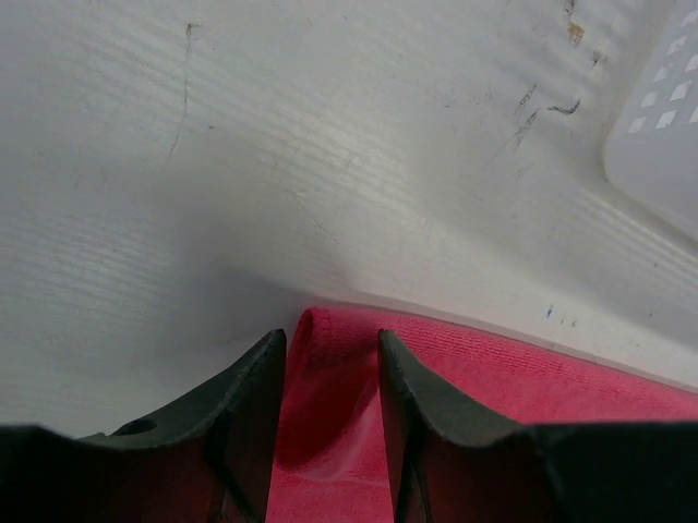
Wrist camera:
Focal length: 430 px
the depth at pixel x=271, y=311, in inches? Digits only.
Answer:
6.1
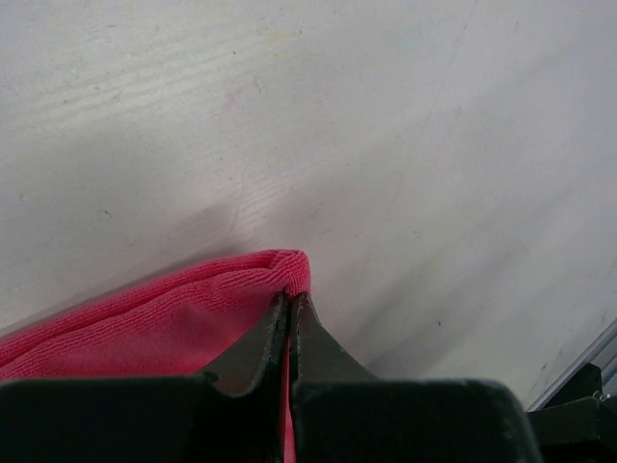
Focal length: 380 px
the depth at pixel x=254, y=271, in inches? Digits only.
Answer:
6.1
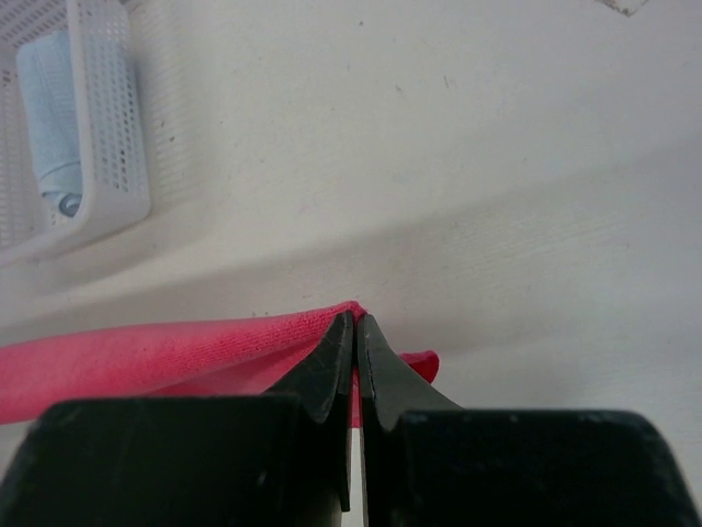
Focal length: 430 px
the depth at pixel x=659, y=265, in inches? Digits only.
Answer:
11.8
